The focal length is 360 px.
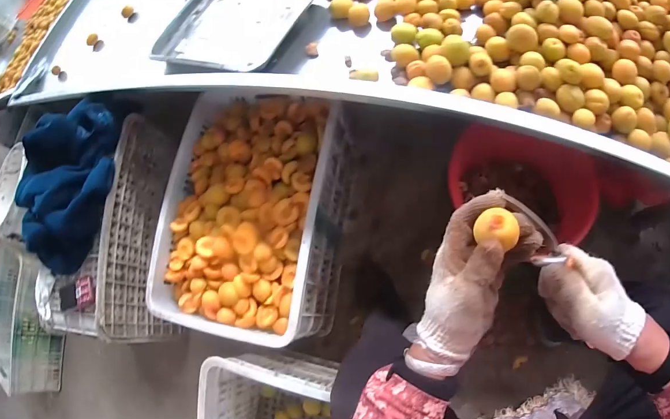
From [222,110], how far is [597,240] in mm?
992

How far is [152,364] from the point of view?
2.836 ft

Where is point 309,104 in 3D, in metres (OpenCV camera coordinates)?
(-0.061, -0.230, 0.757)

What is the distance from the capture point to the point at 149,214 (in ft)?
2.567

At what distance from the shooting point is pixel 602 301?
22.1 cm

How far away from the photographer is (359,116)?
87.8 cm

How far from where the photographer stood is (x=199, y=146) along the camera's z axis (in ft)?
2.495

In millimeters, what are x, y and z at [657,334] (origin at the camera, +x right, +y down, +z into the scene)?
(284, 105, 200)

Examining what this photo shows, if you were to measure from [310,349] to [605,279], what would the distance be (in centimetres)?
72.6

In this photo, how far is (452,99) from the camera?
1.419 ft

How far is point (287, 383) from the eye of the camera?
55.3 centimetres

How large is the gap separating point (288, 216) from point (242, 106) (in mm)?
313

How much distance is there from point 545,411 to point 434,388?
393 millimetres

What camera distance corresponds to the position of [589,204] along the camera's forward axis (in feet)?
1.785

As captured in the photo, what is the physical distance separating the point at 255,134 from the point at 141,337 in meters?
0.527

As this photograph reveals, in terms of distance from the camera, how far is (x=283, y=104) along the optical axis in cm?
76.7

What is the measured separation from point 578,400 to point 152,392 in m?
1.075

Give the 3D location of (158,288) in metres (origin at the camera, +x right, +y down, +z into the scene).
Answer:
(-0.378, 0.153, 0.669)
